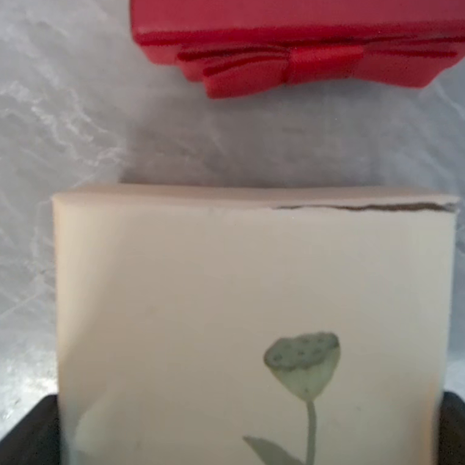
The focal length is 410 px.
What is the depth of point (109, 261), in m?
0.09
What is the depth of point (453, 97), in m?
0.12
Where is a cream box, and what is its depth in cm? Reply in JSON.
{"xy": [247, 280], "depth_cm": 8.6}
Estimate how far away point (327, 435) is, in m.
0.09
